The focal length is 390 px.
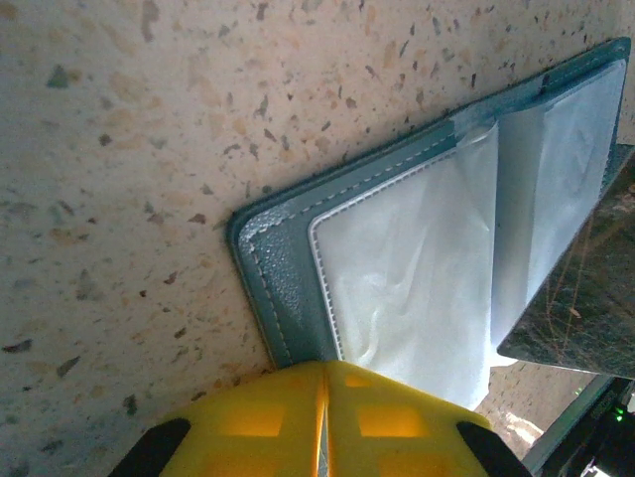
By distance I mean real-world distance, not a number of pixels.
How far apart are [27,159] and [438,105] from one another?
0.081 metres

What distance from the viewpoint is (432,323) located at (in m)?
0.111

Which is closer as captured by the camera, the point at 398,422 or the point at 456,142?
the point at 398,422

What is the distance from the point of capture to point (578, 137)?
0.399 feet

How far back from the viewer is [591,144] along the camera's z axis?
131mm

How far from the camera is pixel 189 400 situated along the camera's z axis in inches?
2.97

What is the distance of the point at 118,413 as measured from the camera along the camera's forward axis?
67mm

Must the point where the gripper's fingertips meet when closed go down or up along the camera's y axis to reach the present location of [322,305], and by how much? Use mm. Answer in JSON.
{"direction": "up", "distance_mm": 20}

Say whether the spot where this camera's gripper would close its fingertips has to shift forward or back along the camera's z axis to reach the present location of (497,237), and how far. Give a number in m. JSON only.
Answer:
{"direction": "forward", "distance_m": 0.031}

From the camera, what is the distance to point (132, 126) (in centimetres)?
5.4

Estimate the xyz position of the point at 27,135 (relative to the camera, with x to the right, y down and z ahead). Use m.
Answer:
(-0.036, -0.013, 0.047)

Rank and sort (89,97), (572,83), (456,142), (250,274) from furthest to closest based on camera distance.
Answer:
(572,83) > (456,142) > (250,274) > (89,97)

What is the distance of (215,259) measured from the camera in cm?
6.9

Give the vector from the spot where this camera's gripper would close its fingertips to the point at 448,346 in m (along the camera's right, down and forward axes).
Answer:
(0.040, 0.000, 0.028)

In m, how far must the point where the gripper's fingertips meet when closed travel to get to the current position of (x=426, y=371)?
0.041

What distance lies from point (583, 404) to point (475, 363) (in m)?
0.280

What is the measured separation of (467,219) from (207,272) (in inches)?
2.86

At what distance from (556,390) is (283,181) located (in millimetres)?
265

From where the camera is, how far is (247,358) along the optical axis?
0.266 ft

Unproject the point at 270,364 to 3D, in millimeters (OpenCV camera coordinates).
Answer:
(-10, 28, 86)

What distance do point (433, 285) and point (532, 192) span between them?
42 mm

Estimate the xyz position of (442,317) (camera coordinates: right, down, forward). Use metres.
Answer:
(0.037, 0.023, 0.113)

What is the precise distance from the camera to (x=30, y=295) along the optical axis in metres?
0.053

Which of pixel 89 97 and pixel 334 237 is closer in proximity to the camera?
pixel 89 97

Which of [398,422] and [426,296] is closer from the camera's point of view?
[398,422]

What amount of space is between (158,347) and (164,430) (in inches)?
0.55

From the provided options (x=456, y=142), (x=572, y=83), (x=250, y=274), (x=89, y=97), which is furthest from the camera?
(x=572, y=83)
